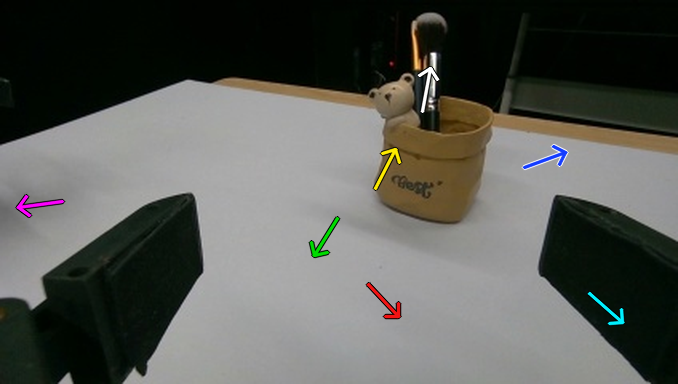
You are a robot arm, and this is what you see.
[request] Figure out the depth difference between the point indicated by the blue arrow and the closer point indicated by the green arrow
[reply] About 9.7 cm.
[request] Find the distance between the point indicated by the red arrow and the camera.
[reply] About 20.4 cm.
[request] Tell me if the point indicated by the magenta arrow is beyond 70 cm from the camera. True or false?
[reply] False.
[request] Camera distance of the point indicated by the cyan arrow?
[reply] About 6.8 cm.
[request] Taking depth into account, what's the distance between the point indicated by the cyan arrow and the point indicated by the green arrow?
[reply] About 19.8 cm.
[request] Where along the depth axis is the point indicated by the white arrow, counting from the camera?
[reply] About 27.3 cm.
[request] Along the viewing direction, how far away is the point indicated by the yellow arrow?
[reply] About 25.3 cm.
